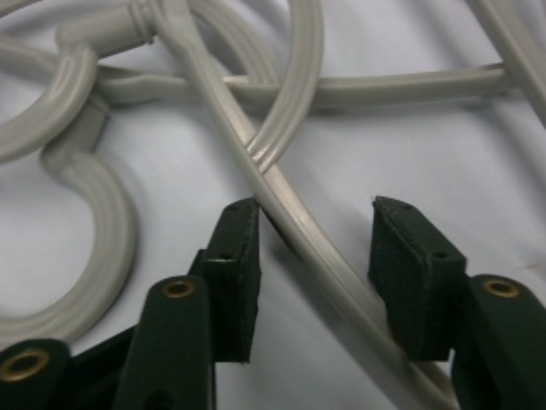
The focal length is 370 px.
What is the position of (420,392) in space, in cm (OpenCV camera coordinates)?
(3.2, 4.1, 7.9)

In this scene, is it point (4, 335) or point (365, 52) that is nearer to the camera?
point (4, 335)

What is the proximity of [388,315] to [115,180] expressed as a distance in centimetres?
8.8

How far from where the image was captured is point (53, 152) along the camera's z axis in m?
0.116

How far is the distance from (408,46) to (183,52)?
81 mm

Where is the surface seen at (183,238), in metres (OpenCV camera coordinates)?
(-0.027, 0.010, 0.113)

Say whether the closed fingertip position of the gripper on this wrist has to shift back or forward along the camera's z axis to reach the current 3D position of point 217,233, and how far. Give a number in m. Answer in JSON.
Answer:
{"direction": "back", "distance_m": 0.034}

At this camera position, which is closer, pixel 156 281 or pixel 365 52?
pixel 156 281

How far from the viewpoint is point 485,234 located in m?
0.109

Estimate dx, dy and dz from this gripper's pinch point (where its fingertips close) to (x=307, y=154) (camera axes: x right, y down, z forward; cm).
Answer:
(-0.1, -2.3, 0.9)

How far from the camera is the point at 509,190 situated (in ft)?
0.371

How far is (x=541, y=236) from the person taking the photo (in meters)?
0.107

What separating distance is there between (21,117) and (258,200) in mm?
76

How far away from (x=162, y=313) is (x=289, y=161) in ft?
0.235

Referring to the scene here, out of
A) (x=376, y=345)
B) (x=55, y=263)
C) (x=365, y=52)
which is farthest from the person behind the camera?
(x=365, y=52)

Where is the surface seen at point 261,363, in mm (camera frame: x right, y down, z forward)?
(-3, 43, 100)

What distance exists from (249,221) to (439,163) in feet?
0.230

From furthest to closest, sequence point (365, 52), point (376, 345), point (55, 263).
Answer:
point (365, 52)
point (55, 263)
point (376, 345)

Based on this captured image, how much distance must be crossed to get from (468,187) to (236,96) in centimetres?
8.0

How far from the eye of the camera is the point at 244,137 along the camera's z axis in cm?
11.1

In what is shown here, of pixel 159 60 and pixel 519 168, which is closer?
pixel 519 168

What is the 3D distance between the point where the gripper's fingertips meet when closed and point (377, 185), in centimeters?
2.4

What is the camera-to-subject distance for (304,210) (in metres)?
0.106

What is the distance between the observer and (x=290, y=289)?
106mm

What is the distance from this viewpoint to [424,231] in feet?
0.241

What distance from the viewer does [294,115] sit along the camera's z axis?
0.368ft

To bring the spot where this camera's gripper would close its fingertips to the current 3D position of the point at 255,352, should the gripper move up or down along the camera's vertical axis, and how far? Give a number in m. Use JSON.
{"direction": "down", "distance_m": 0.034}
